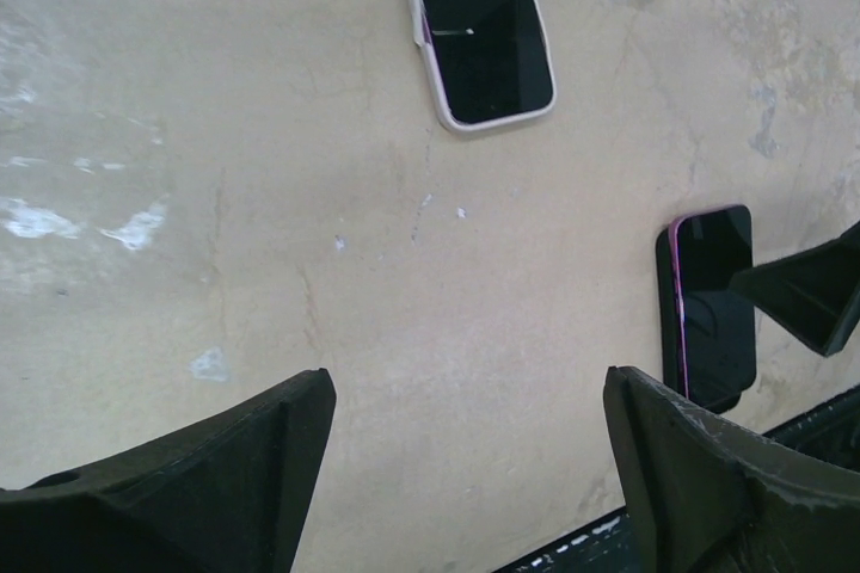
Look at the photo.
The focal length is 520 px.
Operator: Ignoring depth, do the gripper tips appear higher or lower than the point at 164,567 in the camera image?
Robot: Higher
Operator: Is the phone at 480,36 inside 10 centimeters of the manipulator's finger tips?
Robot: Nope
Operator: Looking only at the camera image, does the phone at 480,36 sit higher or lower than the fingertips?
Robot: Higher
